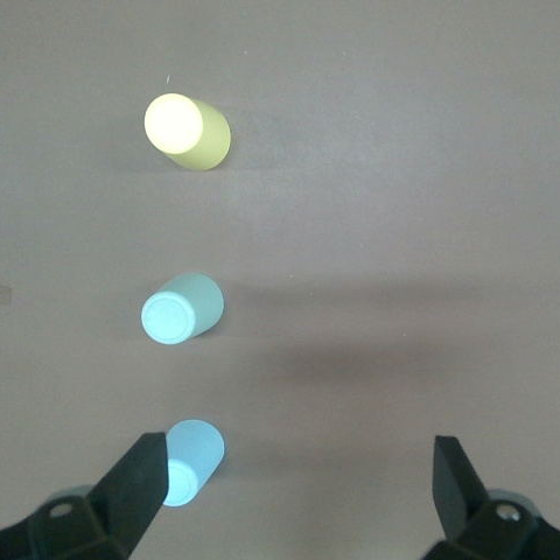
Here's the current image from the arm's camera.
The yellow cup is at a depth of 43.0 centimetres.
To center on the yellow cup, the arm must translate left.
